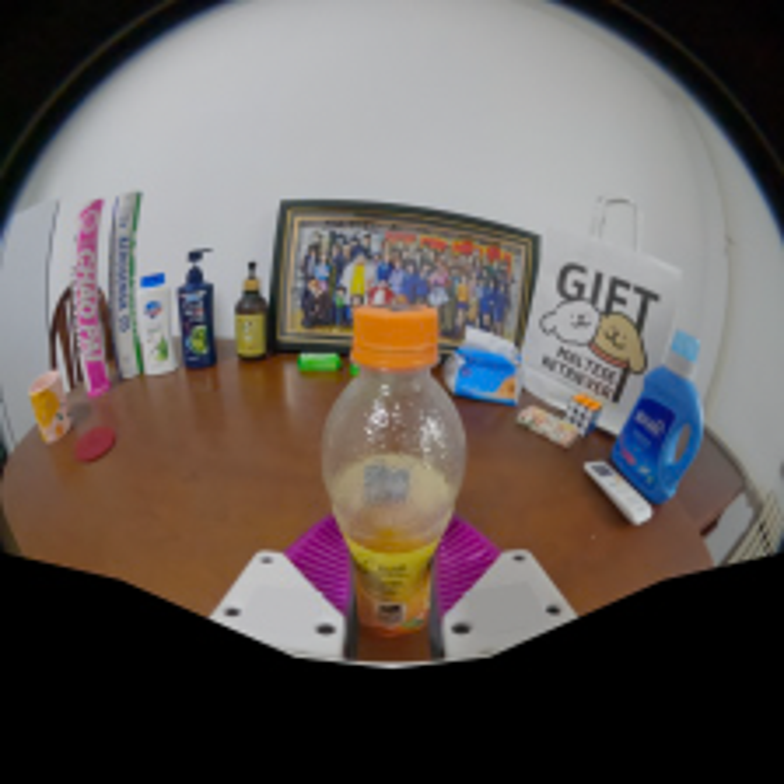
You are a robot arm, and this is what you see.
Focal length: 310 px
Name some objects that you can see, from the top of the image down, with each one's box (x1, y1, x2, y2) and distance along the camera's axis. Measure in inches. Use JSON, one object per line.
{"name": "white gift bag", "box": [522, 196, 682, 434], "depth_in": 18.5}
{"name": "framed group photo", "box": [270, 200, 539, 354], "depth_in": 24.6}
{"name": "blue tissue pack", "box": [455, 346, 518, 406], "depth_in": 21.7}
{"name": "rubik's cube", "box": [564, 396, 602, 438], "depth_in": 18.3}
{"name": "white remote control", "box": [584, 462, 651, 525], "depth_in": 11.0}

